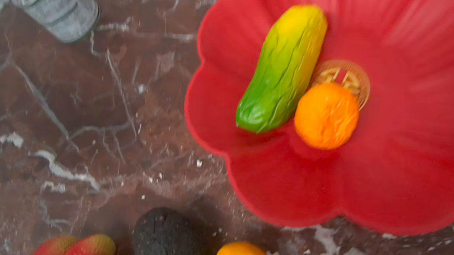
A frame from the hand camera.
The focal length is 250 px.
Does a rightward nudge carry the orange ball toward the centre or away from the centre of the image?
away from the centre
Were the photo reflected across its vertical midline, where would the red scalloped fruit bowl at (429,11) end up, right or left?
left
